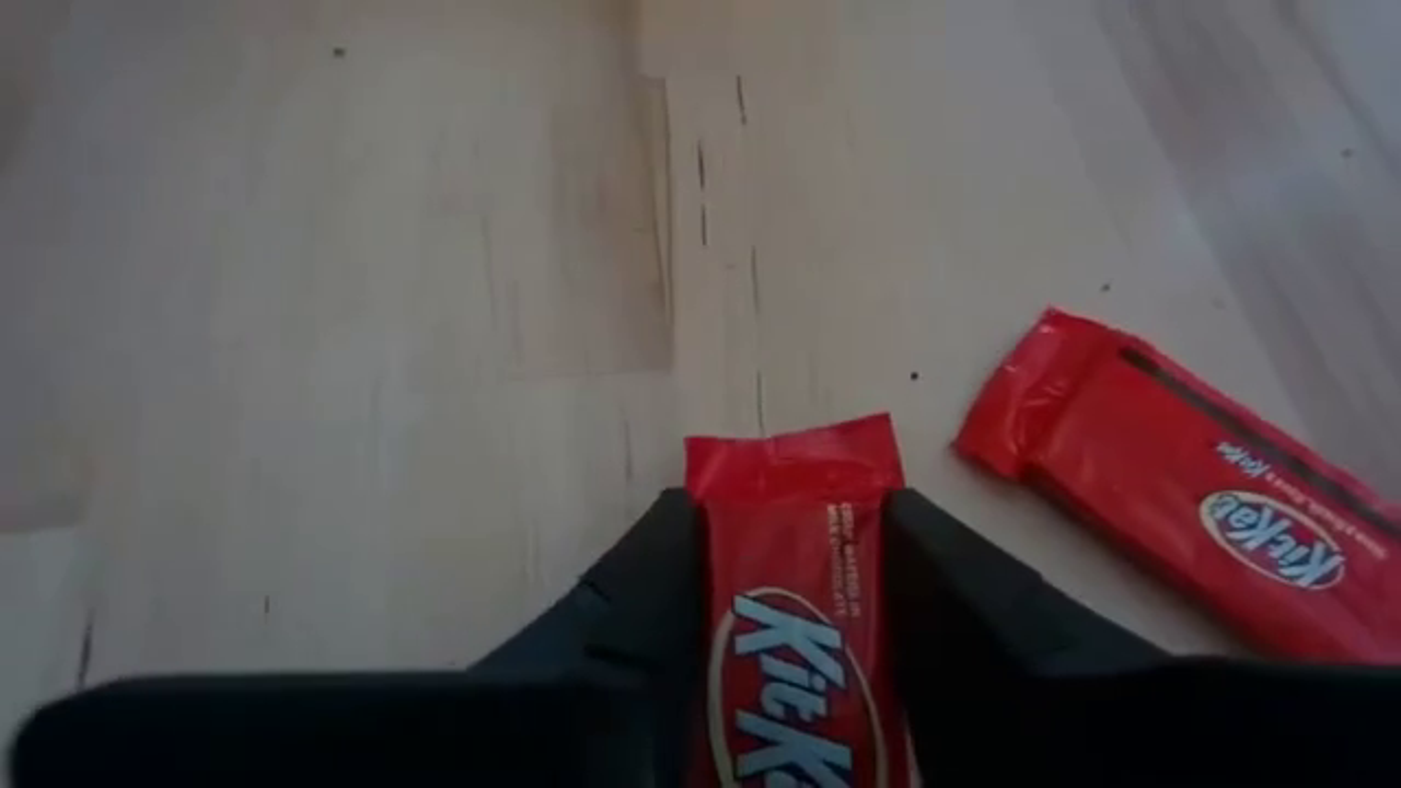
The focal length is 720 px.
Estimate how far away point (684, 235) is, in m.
0.122
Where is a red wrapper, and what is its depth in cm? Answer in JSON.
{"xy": [804, 729], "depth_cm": 8.4}
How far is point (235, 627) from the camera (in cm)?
9.4
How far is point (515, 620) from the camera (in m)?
0.096
